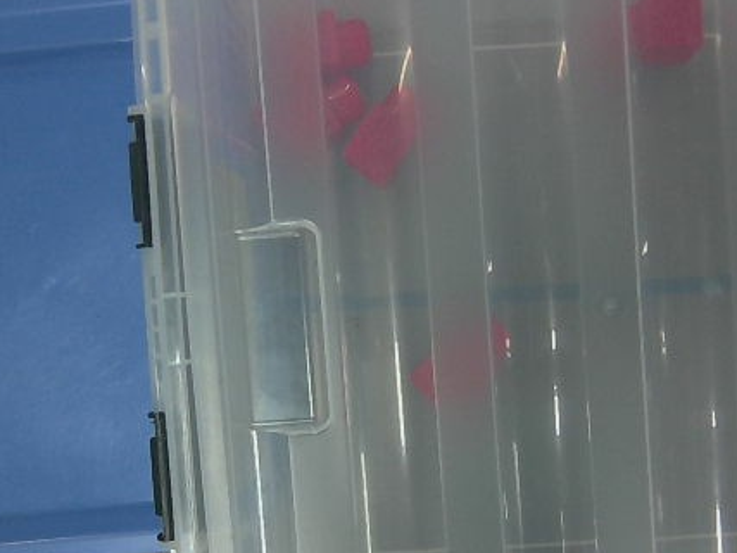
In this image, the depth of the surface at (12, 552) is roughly 473 millimeters.
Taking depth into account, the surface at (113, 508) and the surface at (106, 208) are 184 millimeters apart.
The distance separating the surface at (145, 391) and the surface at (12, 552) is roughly 122 millimeters.
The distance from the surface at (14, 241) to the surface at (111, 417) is 122 millimeters.
